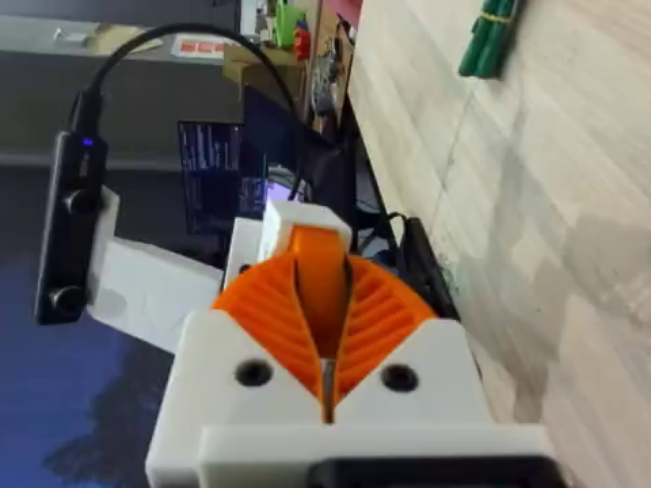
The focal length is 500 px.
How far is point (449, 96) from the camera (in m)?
0.45
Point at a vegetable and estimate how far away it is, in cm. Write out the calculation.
Pixel: (488, 33)
Edge pixels: (471, 31), (509, 45)
Size in the image = √((509 − 471)² + (45 − 31)²) = 40 px
Physical size ≈ 2.9 cm
Depth = focal length × physical size ÷ size in the image = 500 × 2.9 ÷ 40 = 36.2 cm
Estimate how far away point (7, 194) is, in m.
2.50
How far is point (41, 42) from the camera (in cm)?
237.1
